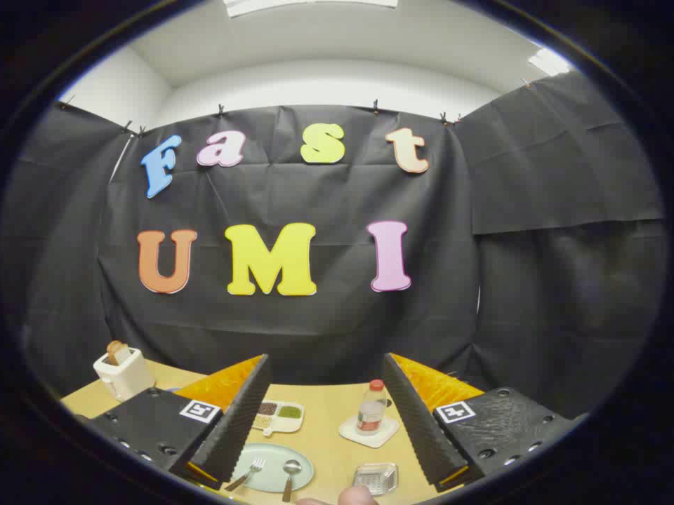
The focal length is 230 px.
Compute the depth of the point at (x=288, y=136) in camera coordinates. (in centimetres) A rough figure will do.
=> Approx. 89 centimetres.
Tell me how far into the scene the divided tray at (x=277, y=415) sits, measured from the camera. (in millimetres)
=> Approx. 431 millimetres.
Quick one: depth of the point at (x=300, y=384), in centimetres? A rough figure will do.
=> Approx. 74 centimetres.
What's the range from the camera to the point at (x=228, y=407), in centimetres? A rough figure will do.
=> Approx. 6 centimetres.
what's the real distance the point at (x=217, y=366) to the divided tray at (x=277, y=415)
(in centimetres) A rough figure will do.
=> Approx. 42 centimetres.
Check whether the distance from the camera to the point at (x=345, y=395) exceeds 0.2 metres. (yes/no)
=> Yes.
